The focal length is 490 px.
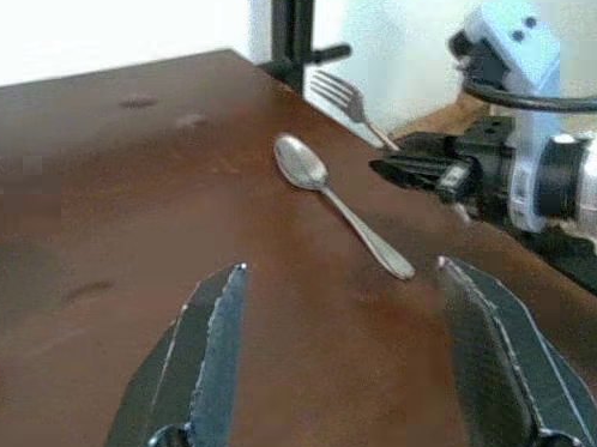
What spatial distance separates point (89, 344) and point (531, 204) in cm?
26.5

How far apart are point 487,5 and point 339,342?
20.2cm

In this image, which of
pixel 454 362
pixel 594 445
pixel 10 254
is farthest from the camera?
pixel 10 254

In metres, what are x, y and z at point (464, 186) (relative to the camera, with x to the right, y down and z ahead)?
(0.095, -0.021, 0.278)

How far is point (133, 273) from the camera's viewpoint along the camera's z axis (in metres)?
0.335

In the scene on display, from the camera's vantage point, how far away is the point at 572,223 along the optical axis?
0.269 metres

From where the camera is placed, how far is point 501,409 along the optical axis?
0.243 ft

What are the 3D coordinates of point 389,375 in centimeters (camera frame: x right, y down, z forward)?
(5.2, 8.8, 28.4)

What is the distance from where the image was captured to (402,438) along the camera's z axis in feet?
0.839

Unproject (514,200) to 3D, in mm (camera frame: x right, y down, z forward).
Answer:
(119, -13, 269)

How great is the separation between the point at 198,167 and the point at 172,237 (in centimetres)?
10.0

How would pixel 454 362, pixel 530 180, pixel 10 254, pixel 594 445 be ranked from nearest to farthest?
pixel 594 445 → pixel 454 362 → pixel 530 180 → pixel 10 254

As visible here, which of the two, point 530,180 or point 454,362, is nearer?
point 454,362

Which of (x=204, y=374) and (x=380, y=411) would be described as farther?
(x=380, y=411)

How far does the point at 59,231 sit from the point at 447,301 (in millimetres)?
337

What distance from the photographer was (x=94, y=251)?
350mm

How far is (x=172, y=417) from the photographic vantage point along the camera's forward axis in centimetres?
6.5

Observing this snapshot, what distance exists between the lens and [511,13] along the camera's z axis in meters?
0.240

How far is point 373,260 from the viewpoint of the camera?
1.180 feet

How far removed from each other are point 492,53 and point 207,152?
0.954 ft

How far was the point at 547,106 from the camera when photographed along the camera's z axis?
216 mm

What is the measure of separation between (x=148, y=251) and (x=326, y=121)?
25.7cm

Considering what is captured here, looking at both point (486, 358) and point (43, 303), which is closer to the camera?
point (486, 358)
